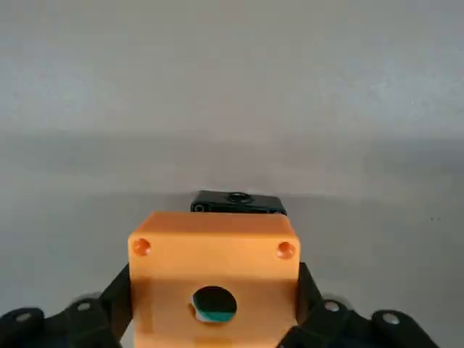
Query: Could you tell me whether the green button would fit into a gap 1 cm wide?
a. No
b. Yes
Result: a. No
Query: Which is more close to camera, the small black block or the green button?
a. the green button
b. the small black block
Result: a. the green button
